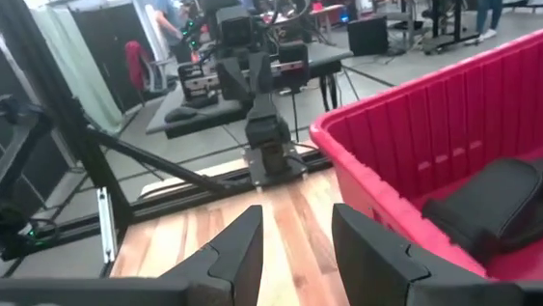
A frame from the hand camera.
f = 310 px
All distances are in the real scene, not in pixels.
The spot at pixel (442, 282) and the spot at pixel (450, 216) are 15.5 in apart.
Relative to the camera, the spot at pixel (442, 282) sits at a depth of 2.2 in.
A straight line from the spot at pixel (195, 114) to the spot at pixel (470, 23) would be 196.8 in long.
